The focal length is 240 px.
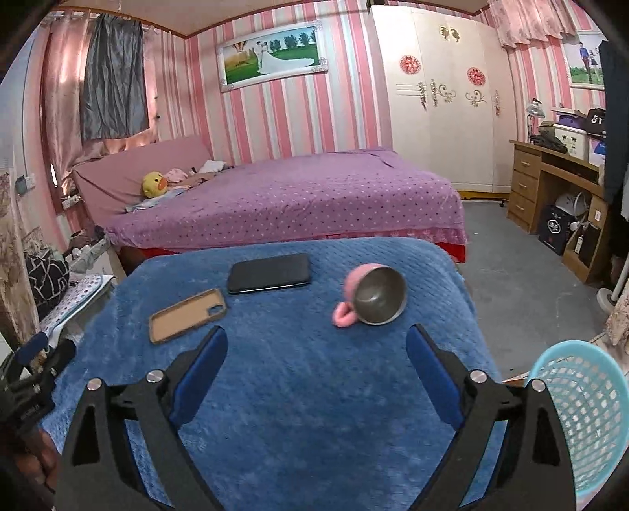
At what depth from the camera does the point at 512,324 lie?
0.778 meters

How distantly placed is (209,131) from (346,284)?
3.171 m

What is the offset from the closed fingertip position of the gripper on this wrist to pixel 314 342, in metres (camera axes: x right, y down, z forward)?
(-0.002, 0.073, 0.173)

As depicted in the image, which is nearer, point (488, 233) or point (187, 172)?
point (488, 233)

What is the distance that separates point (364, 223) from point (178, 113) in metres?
2.724

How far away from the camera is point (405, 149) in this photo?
205.1cm

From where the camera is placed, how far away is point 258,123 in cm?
256.5

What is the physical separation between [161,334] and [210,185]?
1.636 m

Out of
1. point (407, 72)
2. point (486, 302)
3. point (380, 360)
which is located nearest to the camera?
point (380, 360)

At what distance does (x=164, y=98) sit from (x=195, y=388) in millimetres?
3044

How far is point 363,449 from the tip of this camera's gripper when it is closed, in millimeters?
155

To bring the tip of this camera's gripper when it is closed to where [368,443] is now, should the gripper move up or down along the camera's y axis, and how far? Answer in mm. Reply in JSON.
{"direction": "down", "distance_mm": 138}

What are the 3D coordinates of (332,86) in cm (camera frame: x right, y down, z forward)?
(20.1, -198.4, 228.2)

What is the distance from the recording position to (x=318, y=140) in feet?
8.651

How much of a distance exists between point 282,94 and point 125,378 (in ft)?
9.823

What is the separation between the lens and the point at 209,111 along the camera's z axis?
2473 millimetres

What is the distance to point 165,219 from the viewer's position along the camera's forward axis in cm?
112.7

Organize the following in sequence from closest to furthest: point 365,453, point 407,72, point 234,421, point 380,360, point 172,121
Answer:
point 365,453 < point 234,421 < point 380,360 < point 407,72 < point 172,121

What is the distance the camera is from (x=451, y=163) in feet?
6.692

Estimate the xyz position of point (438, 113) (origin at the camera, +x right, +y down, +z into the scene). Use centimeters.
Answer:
(119.3, -140.7, 181.6)

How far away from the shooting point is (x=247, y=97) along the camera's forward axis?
2390 millimetres

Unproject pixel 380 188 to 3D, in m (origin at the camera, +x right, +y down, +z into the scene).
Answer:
(0.277, -0.297, 0.978)

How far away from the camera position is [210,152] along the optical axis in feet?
9.052

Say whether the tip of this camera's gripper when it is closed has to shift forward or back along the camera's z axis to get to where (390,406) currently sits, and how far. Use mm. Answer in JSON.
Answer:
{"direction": "forward", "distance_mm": 78}

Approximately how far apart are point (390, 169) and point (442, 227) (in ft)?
1.546

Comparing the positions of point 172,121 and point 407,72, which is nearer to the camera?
point 407,72

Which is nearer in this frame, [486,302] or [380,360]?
[380,360]
